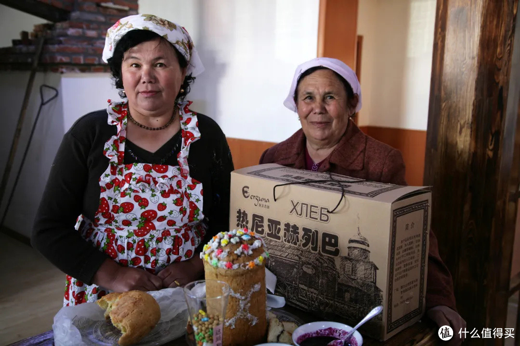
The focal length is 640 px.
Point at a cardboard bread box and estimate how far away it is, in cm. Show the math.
Pixel: (339, 242)
Edges: (231, 179), (424, 292)
Size in the image = sqrt((424 - 231)^2 + (292 - 179)^2) = 224 px
Real size: about 46.7 cm
Distance from the camera = focal length * real size / size in the image = 640 * 46.7 / 224 = 133.4 cm
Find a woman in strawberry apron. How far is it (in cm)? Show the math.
Pixel: (138, 174)
Edges: (101, 296), (171, 23)
Size in the image = sqrt((171 - 101)^2 + (296 - 23)^2) = 282 px
Real size: about 69.1 cm
Distance from the camera = focal length * real size / size in the image = 640 * 69.1 / 282 = 156.8 cm
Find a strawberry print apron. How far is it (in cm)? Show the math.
Pixel: (143, 208)
Edges: (95, 300), (185, 103)
Size in the image = sqrt((185 - 95)^2 + (300 - 103)^2) = 217 px
Real size: about 53.1 cm
Distance from the camera = focal length * real size / size in the image = 640 * 53.1 / 217 = 156.6 cm
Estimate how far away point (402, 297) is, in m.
1.313
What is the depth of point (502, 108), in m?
1.988
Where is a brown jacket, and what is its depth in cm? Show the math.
Pixel: (372, 169)
Edges: (300, 129), (455, 309)
Size in the image = sqrt((455 - 300)^2 + (309 - 129)^2) = 238 px
Real size: about 62.4 cm
Distance from the camera = focal length * real size / size in the image = 640 * 62.4 / 238 = 167.8 cm
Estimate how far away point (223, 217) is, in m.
1.672
